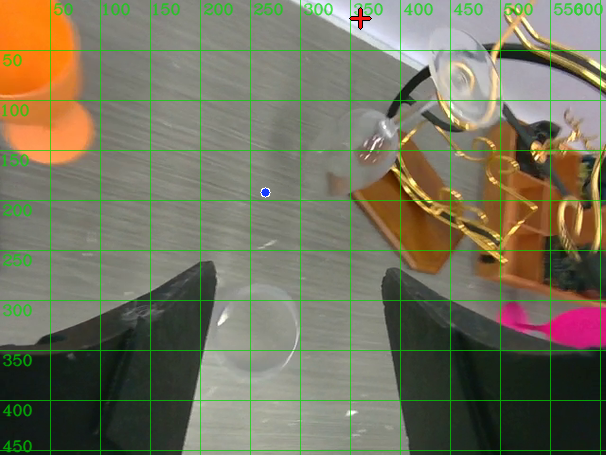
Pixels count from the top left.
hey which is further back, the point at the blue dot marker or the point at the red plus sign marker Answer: point at the red plus sign marker
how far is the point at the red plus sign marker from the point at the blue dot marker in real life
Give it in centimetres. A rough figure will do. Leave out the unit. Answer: 30
